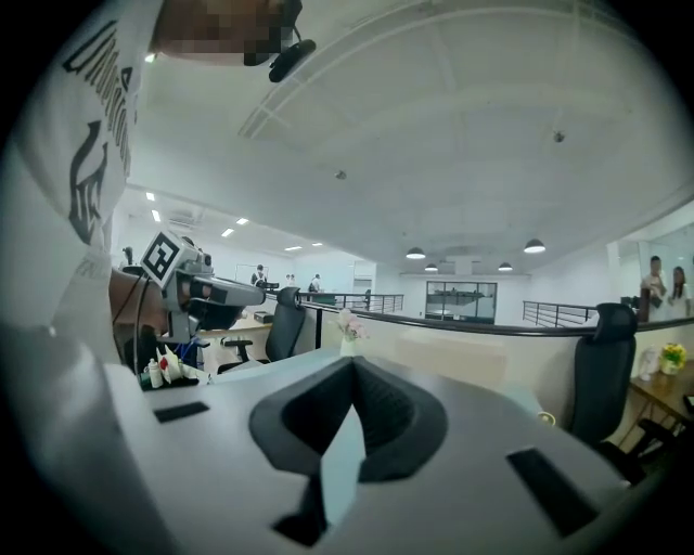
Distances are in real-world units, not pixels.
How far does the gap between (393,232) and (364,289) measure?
2.484 metres

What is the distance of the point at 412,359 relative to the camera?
83.0 cm

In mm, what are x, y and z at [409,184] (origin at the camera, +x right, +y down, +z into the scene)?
(1202, -1958, 3229)

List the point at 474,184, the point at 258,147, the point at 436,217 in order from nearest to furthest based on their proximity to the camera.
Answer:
the point at 258,147 < the point at 474,184 < the point at 436,217

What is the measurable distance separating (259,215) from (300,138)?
4.928 feet

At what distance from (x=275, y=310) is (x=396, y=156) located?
3.109 metres

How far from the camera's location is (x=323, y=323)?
4.006 feet

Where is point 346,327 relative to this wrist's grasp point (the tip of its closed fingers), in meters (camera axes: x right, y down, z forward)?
(-0.028, 0.182, 0.578)

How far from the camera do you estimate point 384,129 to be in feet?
6.669

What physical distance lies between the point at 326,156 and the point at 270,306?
275.7cm

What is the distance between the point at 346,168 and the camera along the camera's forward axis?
2.922 meters

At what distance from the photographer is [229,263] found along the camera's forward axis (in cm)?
565.2

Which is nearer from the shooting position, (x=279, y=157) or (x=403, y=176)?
(x=279, y=157)

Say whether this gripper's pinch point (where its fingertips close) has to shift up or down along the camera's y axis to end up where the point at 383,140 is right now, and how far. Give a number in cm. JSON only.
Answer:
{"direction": "up", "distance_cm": 226.5}

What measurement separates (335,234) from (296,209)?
1181 millimetres

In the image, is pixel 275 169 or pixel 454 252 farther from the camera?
pixel 454 252

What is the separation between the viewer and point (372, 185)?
11.098 ft

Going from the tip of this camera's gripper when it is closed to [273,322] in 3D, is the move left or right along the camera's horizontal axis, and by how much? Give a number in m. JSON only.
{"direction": "left", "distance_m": 0.714}

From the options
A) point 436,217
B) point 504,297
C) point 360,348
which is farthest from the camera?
point 504,297

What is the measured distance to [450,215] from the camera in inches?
159.31

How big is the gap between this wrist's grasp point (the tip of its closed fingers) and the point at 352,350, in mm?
675

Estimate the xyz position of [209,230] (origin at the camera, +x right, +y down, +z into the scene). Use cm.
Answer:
(-573.6, -172.1, 509.5)

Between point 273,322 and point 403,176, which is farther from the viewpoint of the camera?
point 403,176

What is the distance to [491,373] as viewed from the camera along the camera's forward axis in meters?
0.593

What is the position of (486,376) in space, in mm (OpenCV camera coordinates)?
(663, 520, 605)

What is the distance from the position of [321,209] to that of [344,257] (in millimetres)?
3386

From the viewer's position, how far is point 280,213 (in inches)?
108.87
